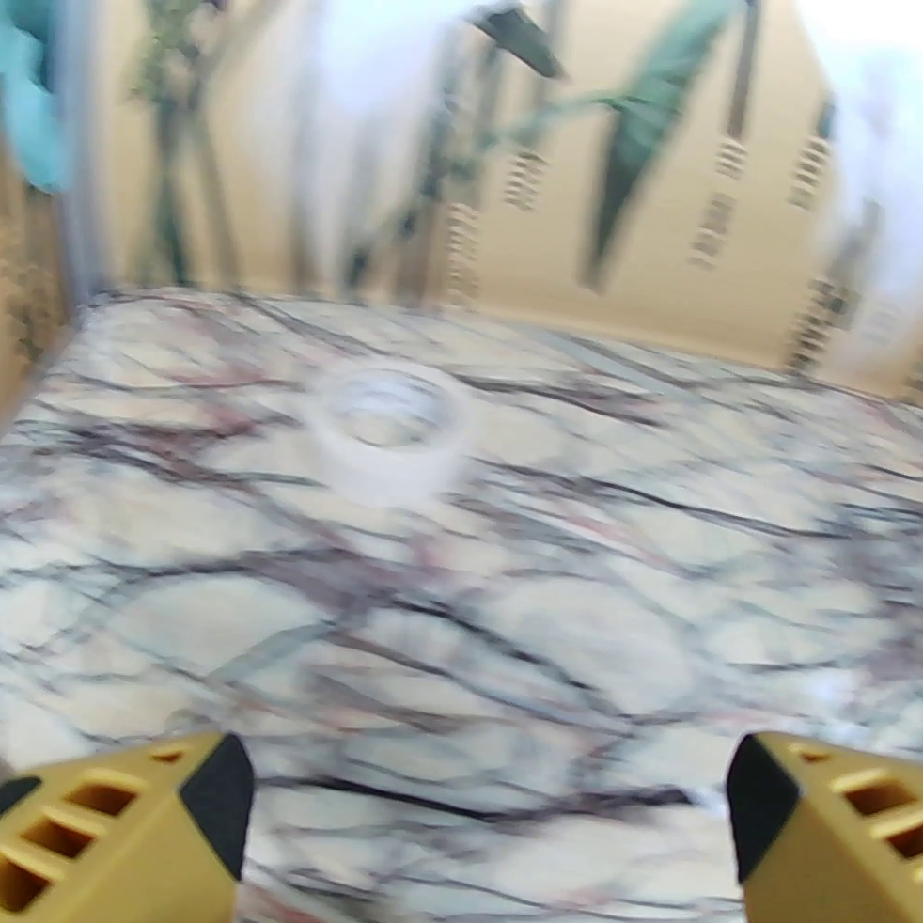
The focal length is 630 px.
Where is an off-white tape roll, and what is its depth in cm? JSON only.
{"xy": [390, 426], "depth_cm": 44.9}
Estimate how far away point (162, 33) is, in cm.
39.8
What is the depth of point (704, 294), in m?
0.599
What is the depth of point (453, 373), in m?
0.512
